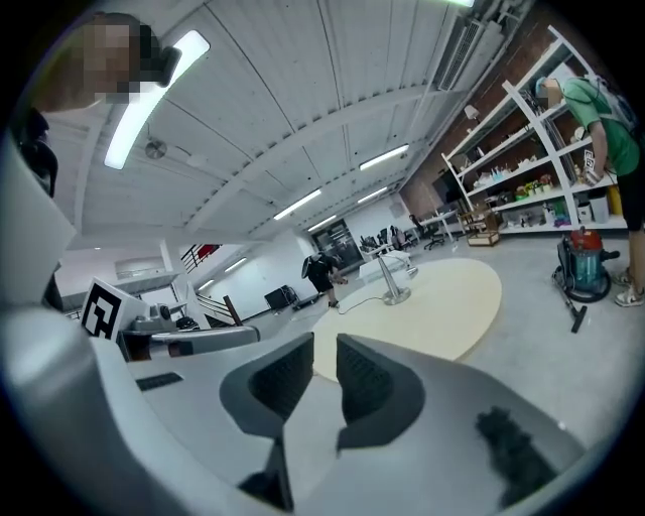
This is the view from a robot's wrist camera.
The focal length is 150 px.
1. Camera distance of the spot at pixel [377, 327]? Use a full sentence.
The camera sees the spot at pixel [377, 327] at a depth of 0.58 m.
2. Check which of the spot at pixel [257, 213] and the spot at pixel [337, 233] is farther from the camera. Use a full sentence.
Of the spot at pixel [257, 213] and the spot at pixel [337, 233], the one farther from the camera is the spot at pixel [337, 233].
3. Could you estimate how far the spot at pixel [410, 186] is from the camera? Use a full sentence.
Seen from the camera, the spot at pixel [410, 186] lies at a depth of 4.91 m.
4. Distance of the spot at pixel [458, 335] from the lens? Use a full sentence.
The camera is separated from the spot at pixel [458, 335] by 0.31 m.
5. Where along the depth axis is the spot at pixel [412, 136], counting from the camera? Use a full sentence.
Seen from the camera, the spot at pixel [412, 136] lies at a depth of 2.89 m.
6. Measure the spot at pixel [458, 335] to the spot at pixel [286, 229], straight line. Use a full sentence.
The estimated distance from the spot at pixel [286, 229] to the spot at pixel [458, 335] is 4.79 m.
